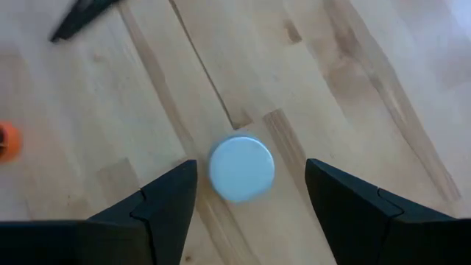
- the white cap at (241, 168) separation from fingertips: 16 millimeters
